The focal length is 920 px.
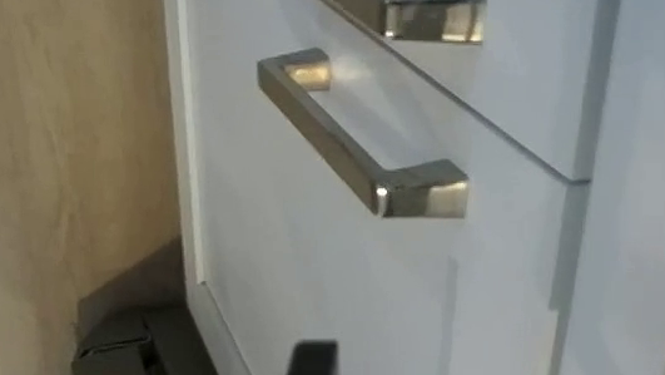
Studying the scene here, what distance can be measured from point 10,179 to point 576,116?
2.432ft

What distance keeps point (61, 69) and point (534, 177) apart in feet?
2.220

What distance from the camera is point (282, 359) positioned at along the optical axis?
0.596 metres

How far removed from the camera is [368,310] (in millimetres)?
421

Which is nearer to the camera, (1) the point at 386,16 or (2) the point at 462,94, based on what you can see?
(1) the point at 386,16

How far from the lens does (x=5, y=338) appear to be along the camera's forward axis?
0.952 metres

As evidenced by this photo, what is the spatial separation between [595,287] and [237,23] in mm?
367

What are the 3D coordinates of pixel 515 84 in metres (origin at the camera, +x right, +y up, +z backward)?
(0.053, 0.030, -0.266)

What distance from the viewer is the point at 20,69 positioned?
84.9 cm

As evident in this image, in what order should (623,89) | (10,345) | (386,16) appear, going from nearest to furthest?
(623,89)
(386,16)
(10,345)

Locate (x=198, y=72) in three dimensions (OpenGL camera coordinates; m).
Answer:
(-0.096, 0.083, -0.694)

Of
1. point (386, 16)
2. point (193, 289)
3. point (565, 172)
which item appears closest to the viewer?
point (565, 172)

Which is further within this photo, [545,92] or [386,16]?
[386,16]

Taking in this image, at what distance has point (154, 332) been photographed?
934 mm

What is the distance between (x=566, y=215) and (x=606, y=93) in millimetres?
40

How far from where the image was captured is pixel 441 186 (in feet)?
0.992

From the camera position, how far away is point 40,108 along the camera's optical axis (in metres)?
0.868

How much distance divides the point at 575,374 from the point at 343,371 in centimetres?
23.2

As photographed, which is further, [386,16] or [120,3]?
[120,3]

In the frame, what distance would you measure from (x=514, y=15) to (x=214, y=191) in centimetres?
47.5

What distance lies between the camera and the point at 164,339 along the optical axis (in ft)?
3.032

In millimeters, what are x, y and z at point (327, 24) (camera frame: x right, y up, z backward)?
(-1, 70, -408)

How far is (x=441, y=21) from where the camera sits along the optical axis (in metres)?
0.276
